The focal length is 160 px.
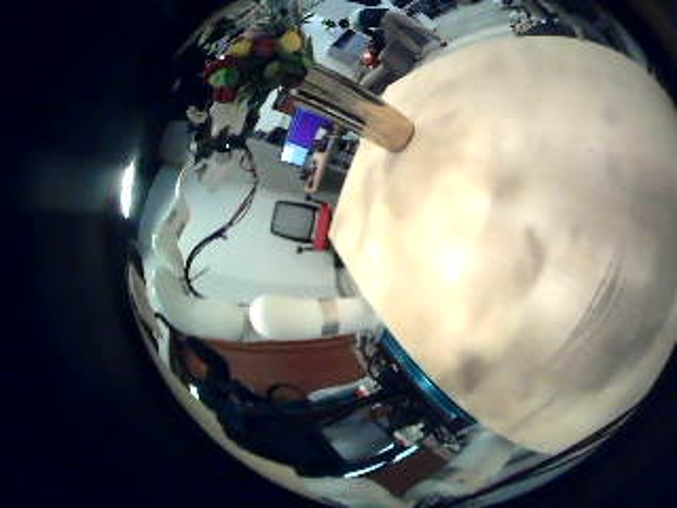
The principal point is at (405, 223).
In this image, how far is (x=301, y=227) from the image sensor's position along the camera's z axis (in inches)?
65.35

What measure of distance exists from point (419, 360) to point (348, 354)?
5.476ft

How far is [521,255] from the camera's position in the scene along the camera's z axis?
166mm

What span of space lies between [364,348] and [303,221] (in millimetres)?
1729

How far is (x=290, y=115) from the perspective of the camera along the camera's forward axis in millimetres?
2539

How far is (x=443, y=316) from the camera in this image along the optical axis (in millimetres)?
224

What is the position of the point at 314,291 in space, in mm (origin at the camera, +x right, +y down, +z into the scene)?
(-1108, 810, 1651)

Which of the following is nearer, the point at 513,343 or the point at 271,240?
the point at 513,343

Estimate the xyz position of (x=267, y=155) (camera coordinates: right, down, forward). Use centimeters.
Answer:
(-191.2, -93.8, 162.0)

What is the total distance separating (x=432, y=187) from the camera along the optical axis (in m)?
0.29

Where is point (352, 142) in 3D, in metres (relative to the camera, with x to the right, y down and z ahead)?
(-0.850, -1.268, 2.252)

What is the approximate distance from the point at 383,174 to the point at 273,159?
2345mm

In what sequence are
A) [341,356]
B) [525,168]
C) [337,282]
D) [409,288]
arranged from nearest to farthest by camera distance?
[525,168] < [409,288] < [341,356] < [337,282]

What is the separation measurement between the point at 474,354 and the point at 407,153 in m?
0.42

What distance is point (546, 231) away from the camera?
0.486 feet

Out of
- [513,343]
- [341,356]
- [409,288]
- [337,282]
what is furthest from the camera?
[337,282]

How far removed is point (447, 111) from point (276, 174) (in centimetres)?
248.1

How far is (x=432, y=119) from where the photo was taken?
33.0 centimetres

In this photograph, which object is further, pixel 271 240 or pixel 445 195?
pixel 271 240

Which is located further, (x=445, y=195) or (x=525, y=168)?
(x=445, y=195)

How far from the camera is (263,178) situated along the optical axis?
1666 mm

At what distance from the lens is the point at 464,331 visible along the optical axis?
0.19 metres

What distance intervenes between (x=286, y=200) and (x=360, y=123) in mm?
2338
